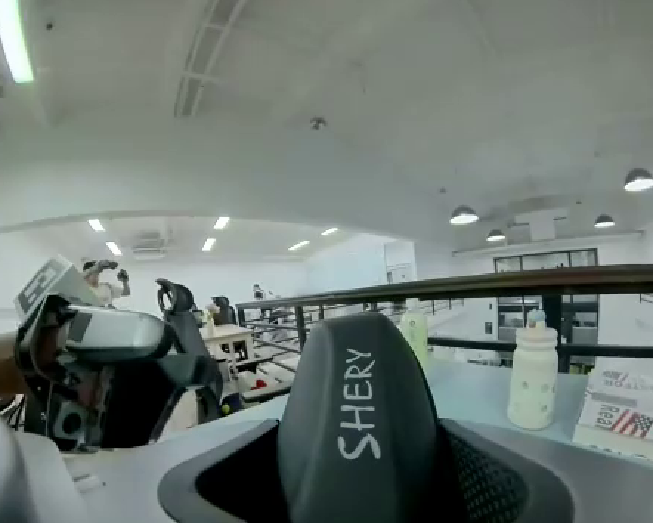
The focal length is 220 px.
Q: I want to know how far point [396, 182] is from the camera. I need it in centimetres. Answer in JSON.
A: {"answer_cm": 469.7}
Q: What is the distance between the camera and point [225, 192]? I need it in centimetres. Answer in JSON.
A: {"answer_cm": 298.4}
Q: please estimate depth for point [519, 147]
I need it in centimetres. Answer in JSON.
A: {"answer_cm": 315.8}
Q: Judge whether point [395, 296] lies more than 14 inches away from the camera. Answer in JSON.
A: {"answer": true}
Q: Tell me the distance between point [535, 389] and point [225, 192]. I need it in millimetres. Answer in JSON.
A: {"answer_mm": 3433}
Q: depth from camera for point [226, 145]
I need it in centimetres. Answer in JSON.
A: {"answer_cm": 293.0}
